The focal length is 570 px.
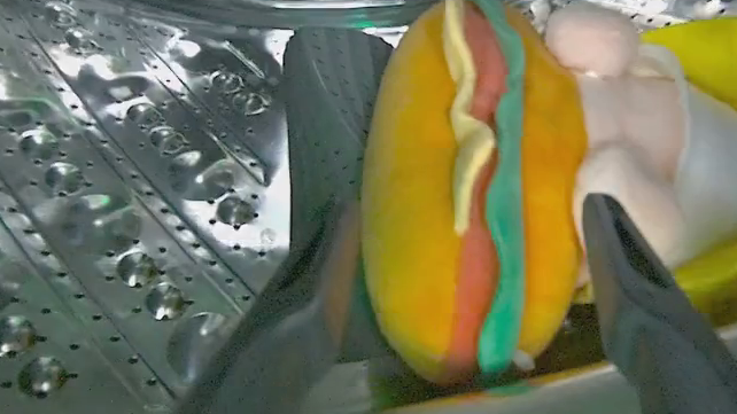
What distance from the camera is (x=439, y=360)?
12.6cm

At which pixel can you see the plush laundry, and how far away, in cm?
(421,172), 13.5 cm

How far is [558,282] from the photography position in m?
0.124

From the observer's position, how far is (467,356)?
12.4 centimetres

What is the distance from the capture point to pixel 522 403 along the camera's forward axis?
11.2 cm

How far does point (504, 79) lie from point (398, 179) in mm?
36

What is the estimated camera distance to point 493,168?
0.411 feet

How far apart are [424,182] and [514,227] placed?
0.080ft

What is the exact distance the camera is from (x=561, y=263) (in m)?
0.124

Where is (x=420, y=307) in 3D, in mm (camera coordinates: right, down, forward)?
(11, 23, 127)

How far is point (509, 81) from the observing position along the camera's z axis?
0.439ft

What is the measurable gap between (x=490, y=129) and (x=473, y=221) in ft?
0.074

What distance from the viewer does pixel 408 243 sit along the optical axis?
132 mm

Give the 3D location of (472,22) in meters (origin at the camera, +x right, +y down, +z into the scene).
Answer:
(0.026, -0.049, 0.143)

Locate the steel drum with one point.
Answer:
[43,125]
